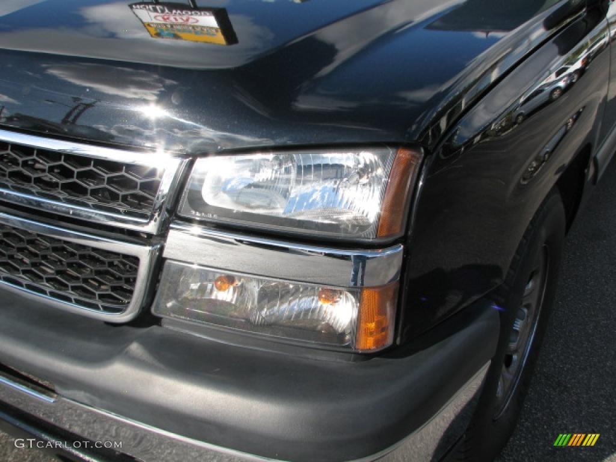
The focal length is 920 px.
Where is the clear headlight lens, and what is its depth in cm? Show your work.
Position in the image: (305, 190)
Opposite edges: (183, 194), (409, 190)
Span in pixels = √((409 − 183)² + (194 − 190)²) = 226 px
Physical span ≈ 41.2 cm
Distance = focal length × physical span ÷ span in pixels = 920 × 41.2 ÷ 226 = 167.7 cm
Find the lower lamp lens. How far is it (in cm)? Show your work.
Position in the image: (280, 307)
Opposite edges: (159, 290), (392, 323)
Span in pixels = √((392 − 159)² + (323 − 290)²) = 235 px
Physical span ≈ 43.9 cm
Distance = focal length × physical span ÷ span in pixels = 920 × 43.9 ÷ 235 = 171.9 cm
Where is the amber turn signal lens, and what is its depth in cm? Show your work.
Position in the image: (399, 192)
Opposite edges: (386, 236), (410, 150)
Span in pixels = √((410 − 386)² + (236 − 150)²) = 89 px
Physical span ≈ 16.2 cm
Distance = focal length × physical span ÷ span in pixels = 920 × 16.2 ÷ 89 = 167.5 cm
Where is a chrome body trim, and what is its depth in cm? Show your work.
Position in the image: (281, 257)
Opposite edges: (167, 244), (400, 272)
Span in pixels = √((400 − 167)² + (272 − 244)²) = 235 px
Physical span ≈ 42.6 cm
Distance = focal length × physical span ÷ span in pixels = 920 × 42.6 ÷ 235 = 166.8 cm
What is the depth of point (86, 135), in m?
1.76
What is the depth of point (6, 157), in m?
1.89
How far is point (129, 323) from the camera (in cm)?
179.1
